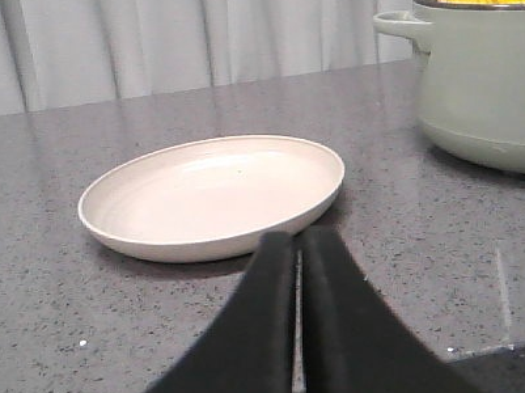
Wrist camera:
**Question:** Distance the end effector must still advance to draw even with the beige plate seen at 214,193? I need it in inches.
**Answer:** about 14.2 inches

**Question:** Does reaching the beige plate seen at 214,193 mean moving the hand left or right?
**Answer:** left

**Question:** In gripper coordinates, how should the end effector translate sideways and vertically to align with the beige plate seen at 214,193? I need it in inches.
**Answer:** left: 2.4 inches and down: 7.2 inches

